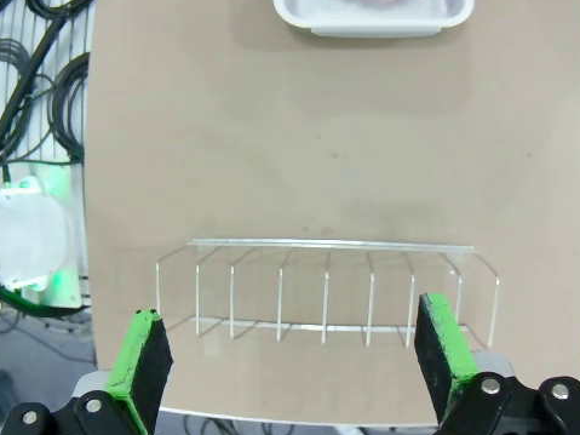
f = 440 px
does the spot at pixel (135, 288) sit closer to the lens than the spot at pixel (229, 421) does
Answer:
Yes.
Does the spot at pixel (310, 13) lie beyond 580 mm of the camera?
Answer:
No.
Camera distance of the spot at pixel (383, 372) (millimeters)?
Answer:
Around 454 mm.
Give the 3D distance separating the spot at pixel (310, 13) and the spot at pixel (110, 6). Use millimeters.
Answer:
Straight line: 250 mm.
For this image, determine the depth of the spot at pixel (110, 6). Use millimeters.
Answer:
Maybe 472 mm.
